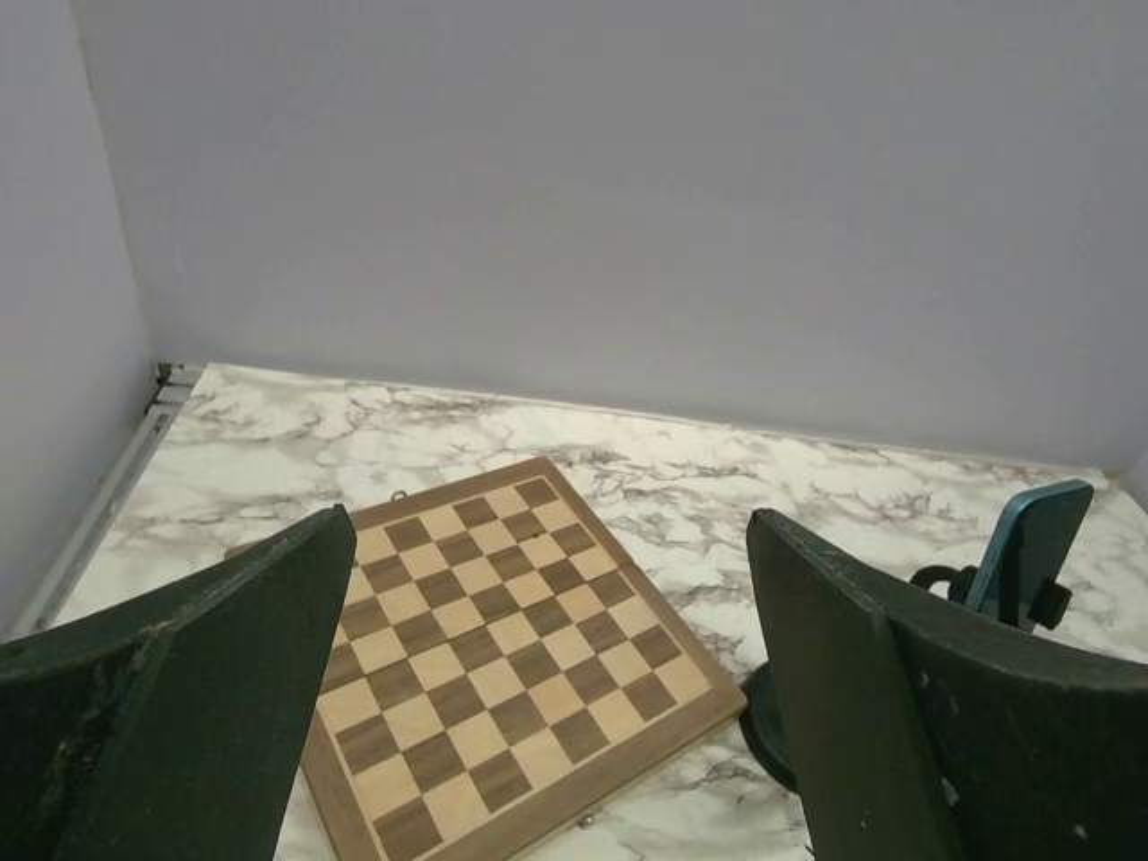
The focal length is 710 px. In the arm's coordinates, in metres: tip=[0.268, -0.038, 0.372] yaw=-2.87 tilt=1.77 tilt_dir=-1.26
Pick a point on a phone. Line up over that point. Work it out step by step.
Phone: at (1037, 524)
Spot straight below the gripper: below the image
Error right in the image ≈ 0.256 m
Error up in the image ≈ 0.136 m
Image right, in the arm's axes = (cos(yaw), sin(yaw)) = (cos(-2.87), sin(-2.87)) = (-0.963, -0.268)
Image up, in the arm's axes = (-sin(yaw), cos(yaw)) = (0.268, -0.963)
Move = error right * image right + error up * image up = 0.256 * (-0.963, -0.268) + 0.136 * (0.268, -0.963) = (-0.210, -0.200) m
Goal = tip + move = (0.268, -0.038) + (-0.210, -0.200) = (0.058, -0.238) m
Length of the move = sqrt((-0.210)^2 + (-0.200)^2) = 0.290 m
Lined up to begin with (within 0.02 m)? 0.290 >= 0.02, so no
